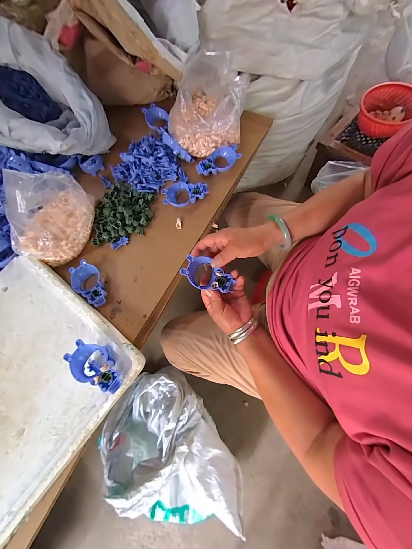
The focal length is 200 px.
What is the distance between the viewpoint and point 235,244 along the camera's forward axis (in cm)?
33.9

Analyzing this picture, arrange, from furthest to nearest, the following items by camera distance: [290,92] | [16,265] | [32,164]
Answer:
[290,92]
[32,164]
[16,265]

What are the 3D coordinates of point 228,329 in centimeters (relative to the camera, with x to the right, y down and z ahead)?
(4.1, 10.1, 37.2)

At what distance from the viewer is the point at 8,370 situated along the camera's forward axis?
1.248 ft

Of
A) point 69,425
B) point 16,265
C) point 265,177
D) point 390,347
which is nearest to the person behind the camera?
point 390,347

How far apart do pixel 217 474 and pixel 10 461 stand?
0.460 meters

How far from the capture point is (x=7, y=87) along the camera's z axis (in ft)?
1.914

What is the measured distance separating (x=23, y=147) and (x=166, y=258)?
445mm

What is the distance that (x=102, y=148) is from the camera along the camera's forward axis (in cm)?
52.3

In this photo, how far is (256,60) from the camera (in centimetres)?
48.3

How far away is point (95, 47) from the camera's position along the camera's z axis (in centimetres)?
47.9

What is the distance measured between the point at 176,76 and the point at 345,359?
590 millimetres

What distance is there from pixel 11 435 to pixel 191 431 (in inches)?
14.78

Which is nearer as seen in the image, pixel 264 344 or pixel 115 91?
pixel 264 344

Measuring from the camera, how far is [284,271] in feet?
1.161

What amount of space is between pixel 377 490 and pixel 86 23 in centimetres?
80.8

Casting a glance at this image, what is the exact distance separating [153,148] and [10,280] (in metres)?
0.443

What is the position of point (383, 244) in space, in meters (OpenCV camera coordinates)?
(0.161, -0.028, 0.185)

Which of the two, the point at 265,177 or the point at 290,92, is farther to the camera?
the point at 265,177

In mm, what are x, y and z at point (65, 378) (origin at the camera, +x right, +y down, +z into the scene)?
(-256, 189, 370)

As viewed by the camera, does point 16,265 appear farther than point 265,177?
No

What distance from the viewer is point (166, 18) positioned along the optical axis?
410 mm

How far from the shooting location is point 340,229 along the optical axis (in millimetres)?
238
